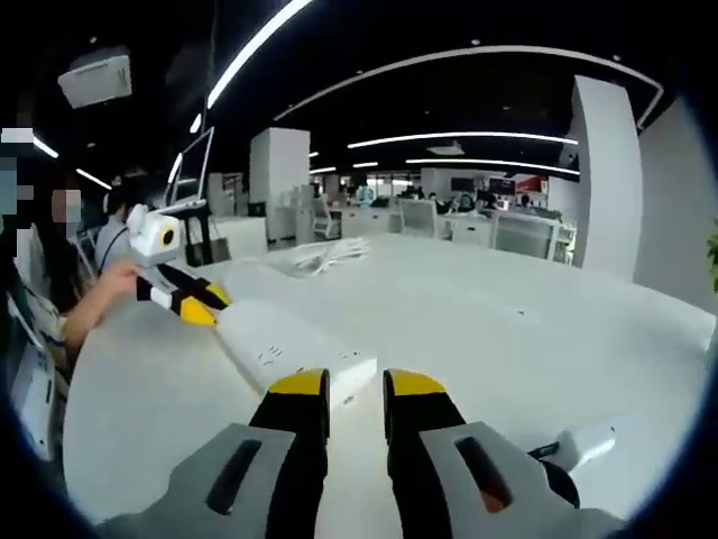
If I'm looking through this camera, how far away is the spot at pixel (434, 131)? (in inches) approx. 157.6 inches
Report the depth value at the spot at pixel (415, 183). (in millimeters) approx. 4858 millimeters
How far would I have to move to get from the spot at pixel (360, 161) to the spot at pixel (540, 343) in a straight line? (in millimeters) approx. 5324 millimeters
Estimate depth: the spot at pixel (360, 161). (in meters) approx. 4.945 meters
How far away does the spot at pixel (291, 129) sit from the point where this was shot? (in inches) approx. 164.6 inches
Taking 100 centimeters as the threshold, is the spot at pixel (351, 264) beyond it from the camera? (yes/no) no
